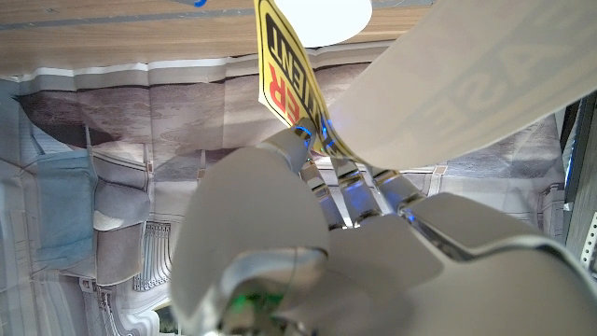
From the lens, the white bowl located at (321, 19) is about 26 centimeters away.
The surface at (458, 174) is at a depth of 51 centimeters.
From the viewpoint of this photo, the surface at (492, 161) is 50 centimeters away.
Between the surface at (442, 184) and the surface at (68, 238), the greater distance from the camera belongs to the surface at (68, 238).
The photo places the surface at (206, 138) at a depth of 54 centimeters.
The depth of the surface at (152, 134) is 58 centimeters.
